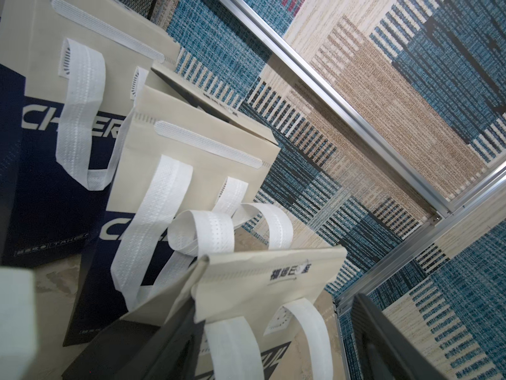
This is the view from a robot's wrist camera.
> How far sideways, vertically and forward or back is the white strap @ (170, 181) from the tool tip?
0.08 meters to the left, 0.02 meters up, 0.08 meters forward
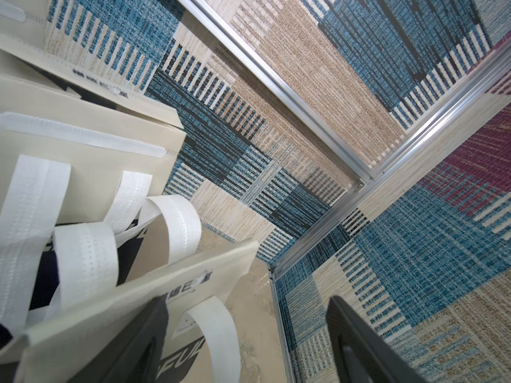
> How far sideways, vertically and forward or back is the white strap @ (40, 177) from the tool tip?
0.13 meters to the left, 0.03 meters up, 0.06 meters forward
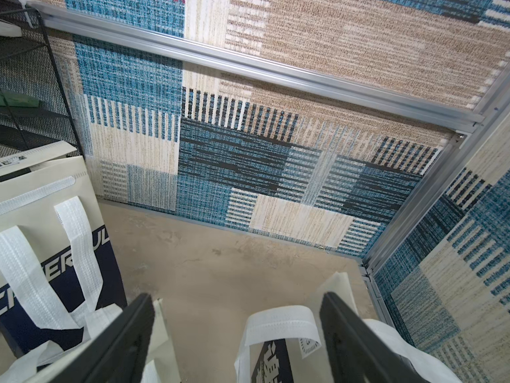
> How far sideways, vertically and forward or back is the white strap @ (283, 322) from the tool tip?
0.04 meters to the right, 0.10 meters down, 0.06 meters forward
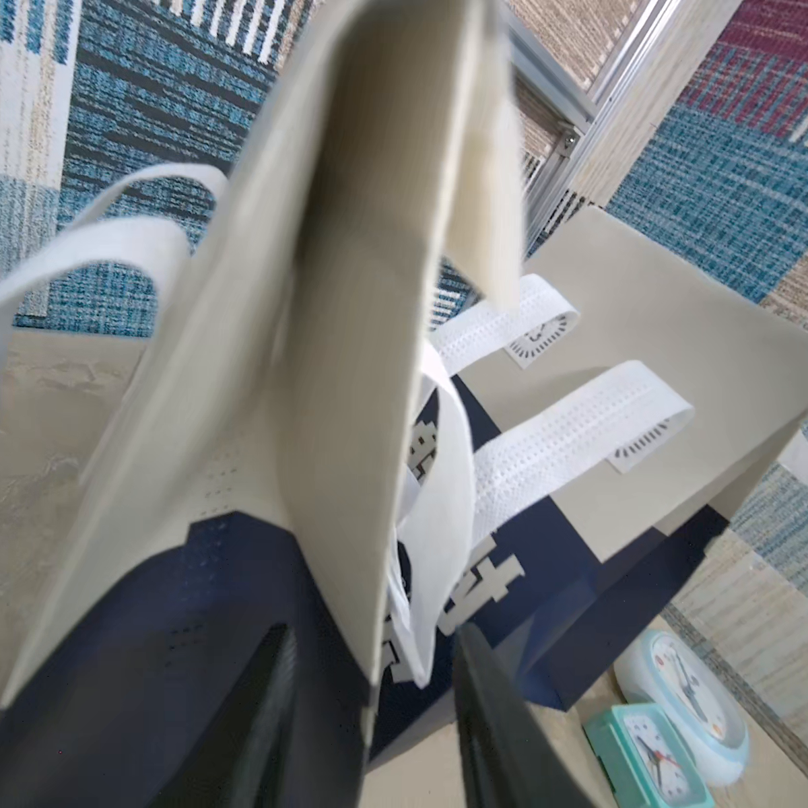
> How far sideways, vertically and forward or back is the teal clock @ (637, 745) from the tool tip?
0.18 meters to the right, 0.26 meters down, 0.11 meters forward
